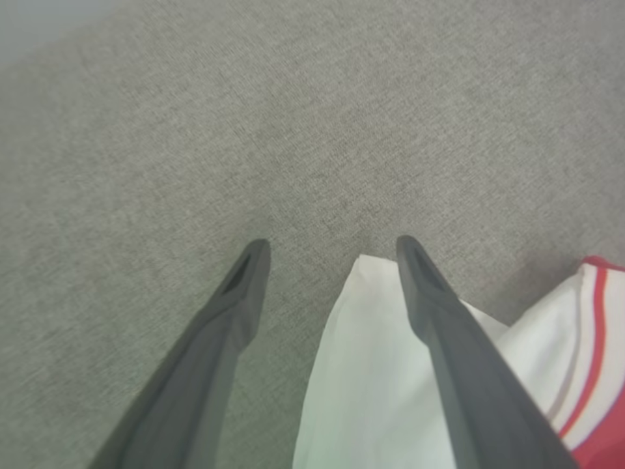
(1) Depth estimate for the point at 447,83, please. Write numbers in words.
Solution: sixteen centimetres
(2) Would you say the point at 597,440 is behind the point at 571,158, depth-wise, from the camera's view?
Solution: nope
(3) In the actual world, the point at 447,83 is how far from the point at 571,158? Write numbers in words.
Solution: eight centimetres
(4) Can you tell how far the point at 325,185 is from the camera? Write numbers in words.
Solution: fifteen centimetres
(5) i need the depth for the point at 96,348
Write numbers in words.
Solution: fourteen centimetres
(6) Quick one: depth of the point at 256,189? Write numbers in words.
Solution: fifteen centimetres
(7) Can you tell how far the point at 500,41 is from the camera? Write numbers in words.
Solution: seventeen centimetres
